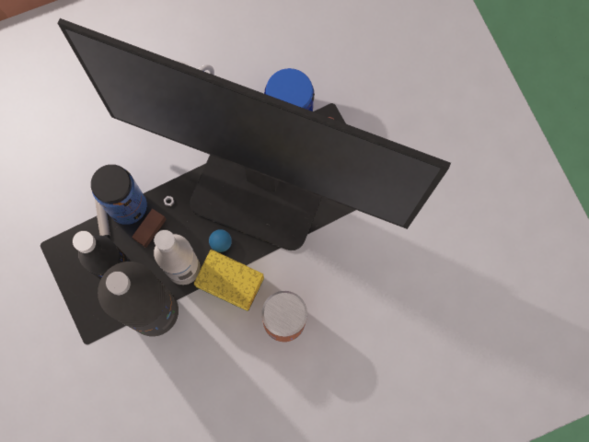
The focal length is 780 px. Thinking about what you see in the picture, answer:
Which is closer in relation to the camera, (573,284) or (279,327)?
(279,327)

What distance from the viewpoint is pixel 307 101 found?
1.33m

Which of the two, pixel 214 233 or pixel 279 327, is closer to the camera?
pixel 279 327

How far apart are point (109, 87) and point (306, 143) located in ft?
1.05

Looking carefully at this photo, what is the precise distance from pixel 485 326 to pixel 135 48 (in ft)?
2.52

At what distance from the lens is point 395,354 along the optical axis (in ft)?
4.42

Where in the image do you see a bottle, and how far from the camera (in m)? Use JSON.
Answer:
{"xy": [176, 257], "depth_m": 1.206}

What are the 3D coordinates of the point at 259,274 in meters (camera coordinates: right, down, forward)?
(-0.061, 0.093, 1.338)

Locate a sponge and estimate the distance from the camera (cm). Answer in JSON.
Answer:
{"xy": [229, 280], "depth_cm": 133.4}

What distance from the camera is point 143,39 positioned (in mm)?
1482

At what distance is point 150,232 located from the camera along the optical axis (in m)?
1.37

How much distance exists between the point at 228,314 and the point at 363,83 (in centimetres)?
50.2

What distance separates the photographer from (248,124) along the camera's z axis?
1083mm

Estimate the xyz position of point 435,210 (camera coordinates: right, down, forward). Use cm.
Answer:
(25.7, -1.9, 141.0)

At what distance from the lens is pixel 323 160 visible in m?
1.11

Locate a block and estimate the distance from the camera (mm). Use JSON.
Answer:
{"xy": [149, 227], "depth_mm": 1370}

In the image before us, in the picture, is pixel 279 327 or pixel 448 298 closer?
pixel 279 327

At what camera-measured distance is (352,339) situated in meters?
1.35

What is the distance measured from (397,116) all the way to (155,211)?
479 mm

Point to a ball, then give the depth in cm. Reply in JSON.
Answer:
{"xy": [220, 240], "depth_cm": 134.9}

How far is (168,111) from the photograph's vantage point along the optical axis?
1.16m
